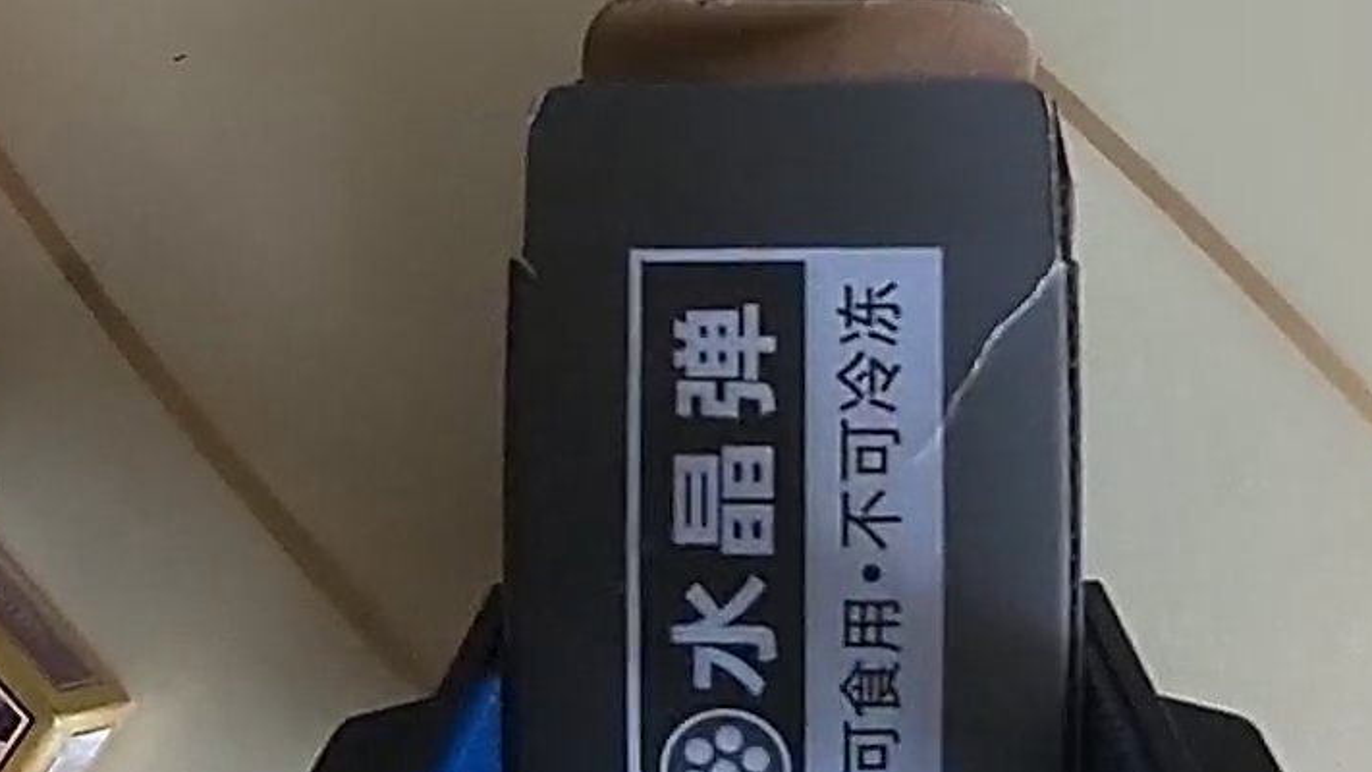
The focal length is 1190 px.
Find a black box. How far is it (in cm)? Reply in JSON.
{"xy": [792, 311], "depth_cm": 10.0}
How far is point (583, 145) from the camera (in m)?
0.10
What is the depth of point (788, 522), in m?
0.10
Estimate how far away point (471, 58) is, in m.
0.13
